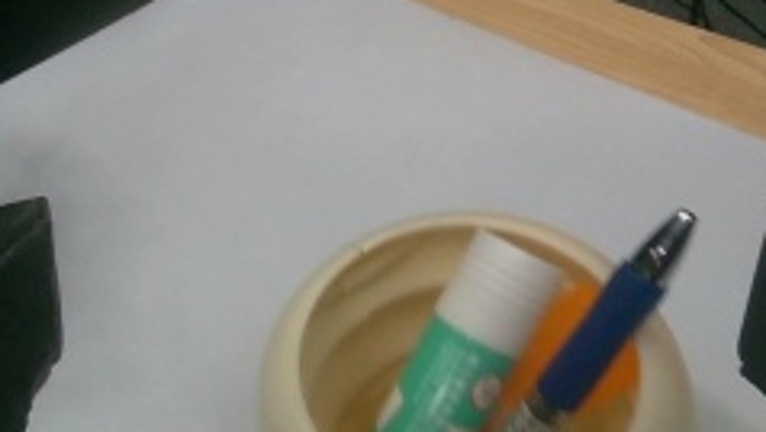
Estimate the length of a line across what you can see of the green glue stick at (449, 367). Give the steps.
Actual span ≈ 2.2 cm
Edges: (416, 350), (496, 392)
Apparent span = √((496 - 416)² + (392 - 350)²) = 90 px
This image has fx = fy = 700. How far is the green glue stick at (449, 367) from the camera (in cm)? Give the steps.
Distance = focal length · actual span / apparent span = 700 · 2.2 / 90 = 17.1 cm
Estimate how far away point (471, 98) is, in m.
0.382
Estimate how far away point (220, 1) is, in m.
0.503
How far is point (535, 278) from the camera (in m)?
0.173
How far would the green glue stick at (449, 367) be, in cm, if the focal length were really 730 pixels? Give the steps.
Distance = focal length · actual span / apparent span = 730 · 2.2 / 90 = 17.8 cm
